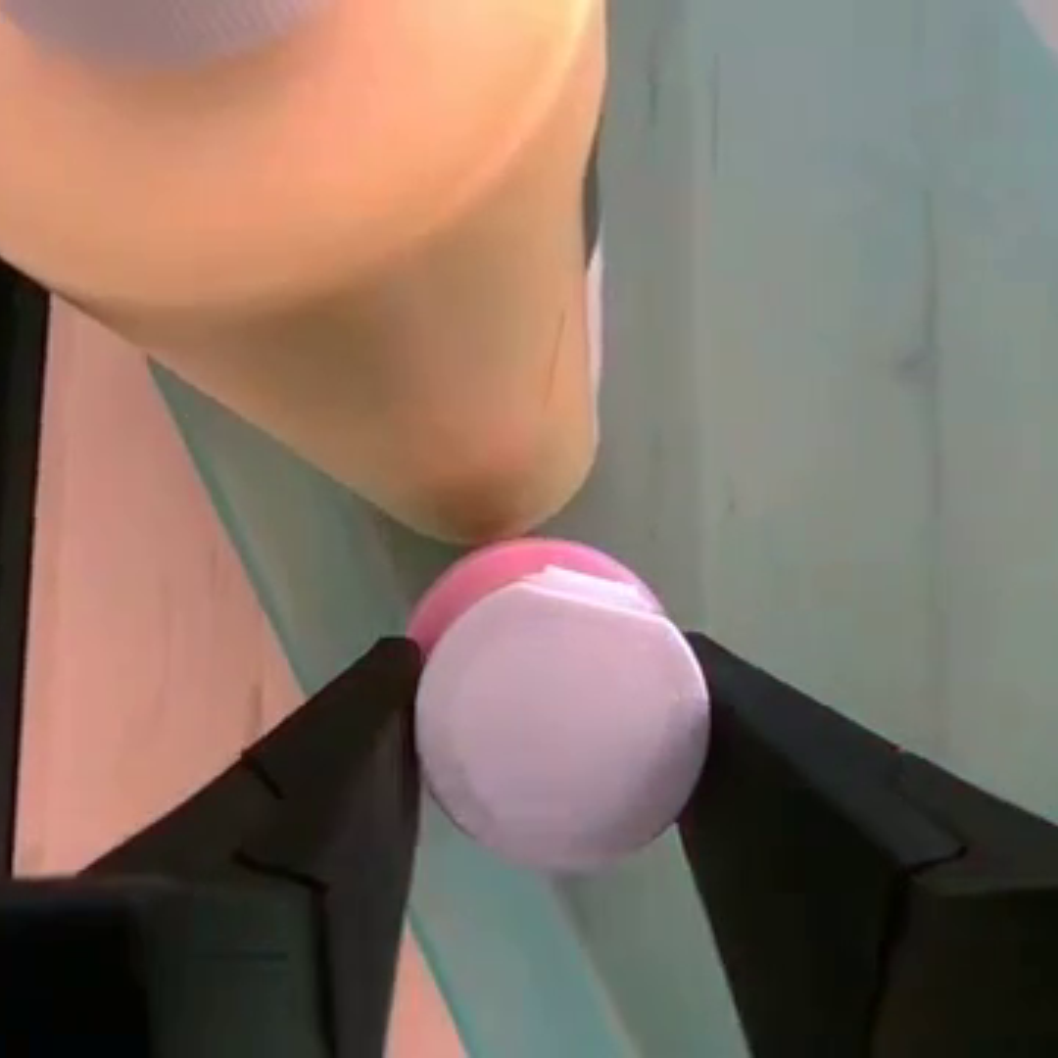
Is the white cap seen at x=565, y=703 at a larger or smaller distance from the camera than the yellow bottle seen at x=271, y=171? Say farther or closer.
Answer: Farther.
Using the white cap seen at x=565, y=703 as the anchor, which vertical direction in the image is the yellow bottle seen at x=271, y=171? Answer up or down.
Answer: Up.
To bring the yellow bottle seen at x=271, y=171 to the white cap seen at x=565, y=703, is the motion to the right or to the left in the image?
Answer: Right.
